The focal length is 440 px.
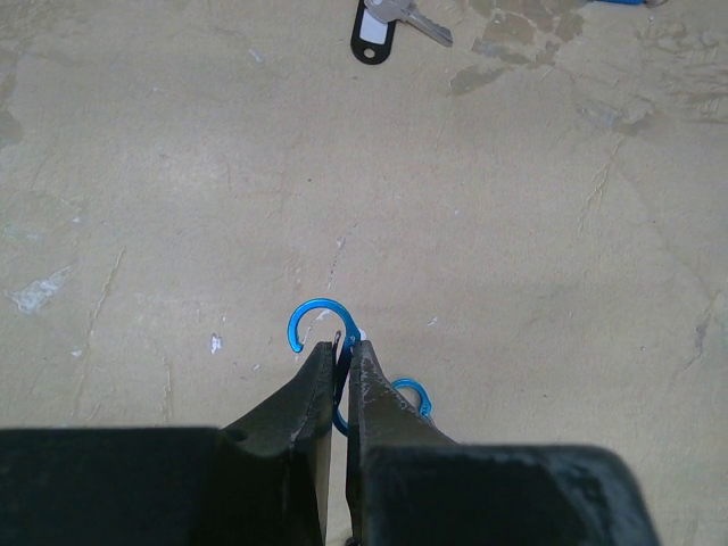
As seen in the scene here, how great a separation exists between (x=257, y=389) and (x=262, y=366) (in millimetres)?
11

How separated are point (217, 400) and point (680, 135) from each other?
0.29 metres

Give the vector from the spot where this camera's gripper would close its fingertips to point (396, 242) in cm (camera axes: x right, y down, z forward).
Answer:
(2.2, -4.2, 8.1)

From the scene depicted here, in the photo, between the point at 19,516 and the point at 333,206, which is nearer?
the point at 19,516

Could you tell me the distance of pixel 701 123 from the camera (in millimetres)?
255

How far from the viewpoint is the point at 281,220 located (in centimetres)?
22.4

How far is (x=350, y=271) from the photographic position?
22.5 cm

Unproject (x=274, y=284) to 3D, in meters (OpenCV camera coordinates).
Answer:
(-0.047, 0.004, 0.221)

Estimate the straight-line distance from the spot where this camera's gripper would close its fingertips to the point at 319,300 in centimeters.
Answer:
7.4

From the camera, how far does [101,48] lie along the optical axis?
22.4 centimetres

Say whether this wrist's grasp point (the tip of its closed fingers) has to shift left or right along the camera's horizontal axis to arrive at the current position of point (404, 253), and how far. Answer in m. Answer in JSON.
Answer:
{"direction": "right", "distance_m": 0.026}

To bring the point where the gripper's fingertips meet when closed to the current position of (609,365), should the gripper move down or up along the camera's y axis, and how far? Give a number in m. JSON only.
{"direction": "down", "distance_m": 0.023}

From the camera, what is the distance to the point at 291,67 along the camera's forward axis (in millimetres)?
234

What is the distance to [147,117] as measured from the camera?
0.22 metres

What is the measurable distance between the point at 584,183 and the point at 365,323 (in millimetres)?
144

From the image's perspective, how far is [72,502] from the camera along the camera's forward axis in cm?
2.9

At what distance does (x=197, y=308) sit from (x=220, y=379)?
3.6 cm

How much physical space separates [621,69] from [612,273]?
0.12 metres

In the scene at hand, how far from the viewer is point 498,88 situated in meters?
0.24

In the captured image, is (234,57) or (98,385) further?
(234,57)

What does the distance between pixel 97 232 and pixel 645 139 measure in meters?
0.30

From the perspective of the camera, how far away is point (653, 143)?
25.1cm

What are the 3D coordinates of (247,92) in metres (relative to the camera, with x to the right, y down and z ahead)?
(-0.064, -0.096, 0.230)

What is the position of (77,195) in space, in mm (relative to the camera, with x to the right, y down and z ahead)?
(-144, -40, 215)
